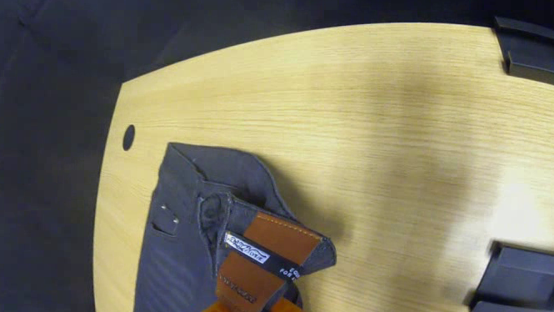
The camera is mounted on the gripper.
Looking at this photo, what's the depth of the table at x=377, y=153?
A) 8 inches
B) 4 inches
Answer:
A
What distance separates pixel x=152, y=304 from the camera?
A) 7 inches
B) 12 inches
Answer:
B
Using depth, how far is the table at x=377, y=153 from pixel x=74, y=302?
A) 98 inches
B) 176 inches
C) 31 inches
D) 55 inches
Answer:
C
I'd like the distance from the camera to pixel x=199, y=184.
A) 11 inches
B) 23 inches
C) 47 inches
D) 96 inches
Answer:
A
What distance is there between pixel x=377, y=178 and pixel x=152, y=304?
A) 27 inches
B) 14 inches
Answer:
B
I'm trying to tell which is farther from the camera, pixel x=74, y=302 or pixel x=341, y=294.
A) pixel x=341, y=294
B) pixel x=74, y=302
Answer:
B
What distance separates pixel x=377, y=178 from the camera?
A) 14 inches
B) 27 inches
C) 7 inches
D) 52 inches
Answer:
C
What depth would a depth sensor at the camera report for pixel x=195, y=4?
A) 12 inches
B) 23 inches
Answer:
B
